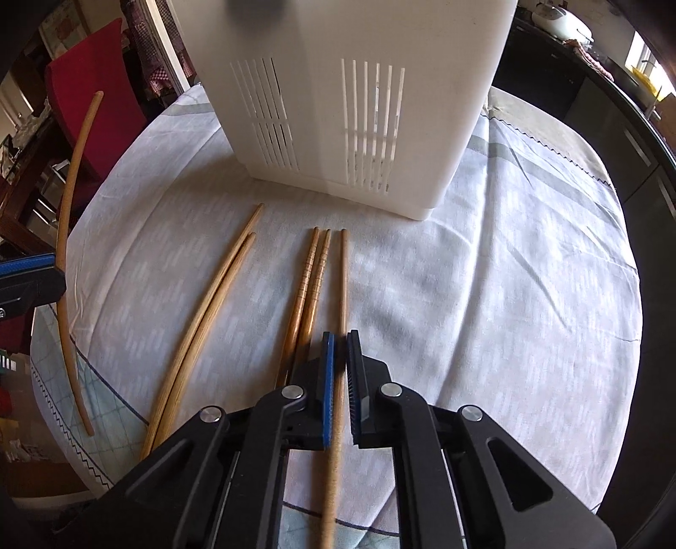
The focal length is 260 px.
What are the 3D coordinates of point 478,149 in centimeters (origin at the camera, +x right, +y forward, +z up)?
(12.0, 17.5, 10.8)

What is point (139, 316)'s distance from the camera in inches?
5.53

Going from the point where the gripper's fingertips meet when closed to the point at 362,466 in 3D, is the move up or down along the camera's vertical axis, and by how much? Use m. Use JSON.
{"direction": "down", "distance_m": 0.058}

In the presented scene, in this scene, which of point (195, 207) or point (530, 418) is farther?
point (195, 207)

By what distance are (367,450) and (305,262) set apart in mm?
107

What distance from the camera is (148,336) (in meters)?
0.135

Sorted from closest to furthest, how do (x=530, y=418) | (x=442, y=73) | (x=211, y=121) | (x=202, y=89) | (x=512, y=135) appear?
(x=442, y=73)
(x=530, y=418)
(x=512, y=135)
(x=211, y=121)
(x=202, y=89)

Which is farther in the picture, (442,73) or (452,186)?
(452,186)

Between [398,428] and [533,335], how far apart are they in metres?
0.116

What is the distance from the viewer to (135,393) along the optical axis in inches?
4.79

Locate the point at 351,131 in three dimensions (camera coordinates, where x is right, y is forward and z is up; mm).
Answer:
(7, 104, 66)

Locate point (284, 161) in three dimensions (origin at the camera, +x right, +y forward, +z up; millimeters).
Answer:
(-31, 143, 70)

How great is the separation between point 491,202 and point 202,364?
214mm

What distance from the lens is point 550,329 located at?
0.121m

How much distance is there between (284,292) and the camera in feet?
0.462

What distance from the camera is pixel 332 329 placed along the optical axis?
0.132 metres

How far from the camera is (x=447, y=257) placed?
0.142 m

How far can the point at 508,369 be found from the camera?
0.382ft

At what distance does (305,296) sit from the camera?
0.453 feet

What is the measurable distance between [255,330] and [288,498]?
0.316 ft

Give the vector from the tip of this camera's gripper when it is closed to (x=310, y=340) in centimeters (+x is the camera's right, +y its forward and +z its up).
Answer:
(-1.4, 0.1, 0.5)

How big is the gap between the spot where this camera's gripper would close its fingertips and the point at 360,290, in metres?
0.034

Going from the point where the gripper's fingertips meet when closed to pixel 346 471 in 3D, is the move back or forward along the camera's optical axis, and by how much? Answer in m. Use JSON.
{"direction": "back", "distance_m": 0.024}

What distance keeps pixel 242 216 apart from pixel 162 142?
0.585ft

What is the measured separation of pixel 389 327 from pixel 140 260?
0.182 m

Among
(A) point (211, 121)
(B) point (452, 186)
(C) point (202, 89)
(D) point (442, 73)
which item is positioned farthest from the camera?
(C) point (202, 89)

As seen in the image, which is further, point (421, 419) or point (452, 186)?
point (452, 186)
